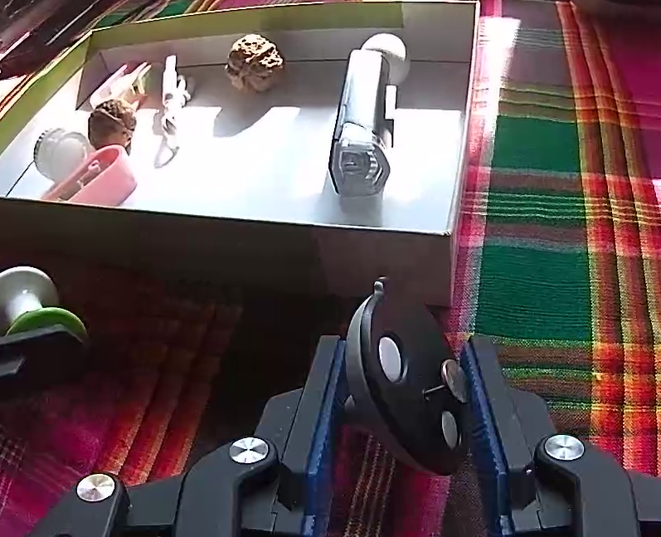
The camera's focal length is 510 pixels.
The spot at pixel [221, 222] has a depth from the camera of six inches.
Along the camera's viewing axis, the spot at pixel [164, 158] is nine inches out.
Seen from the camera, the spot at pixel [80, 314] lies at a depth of seven inches.
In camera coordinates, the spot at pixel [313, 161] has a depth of eight inches.
